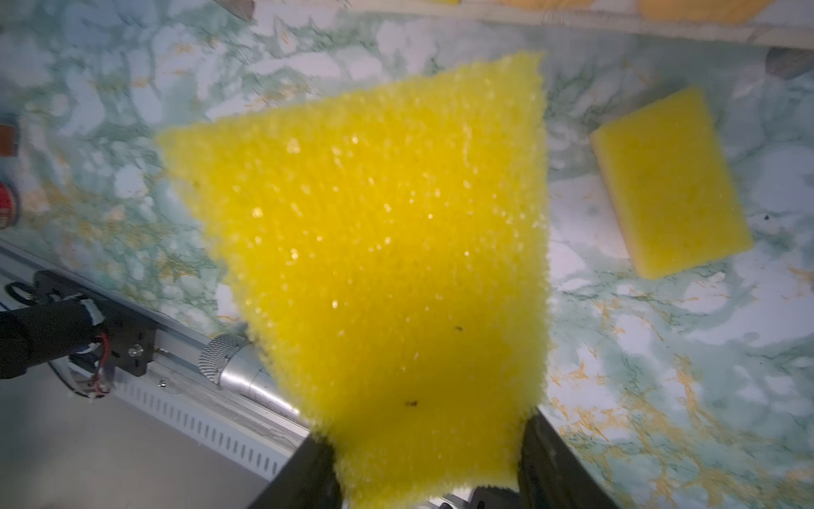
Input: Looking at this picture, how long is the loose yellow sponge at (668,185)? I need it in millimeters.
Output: Roughly 115 mm at its longest.
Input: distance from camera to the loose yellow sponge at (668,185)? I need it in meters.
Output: Depth: 0.207 m.
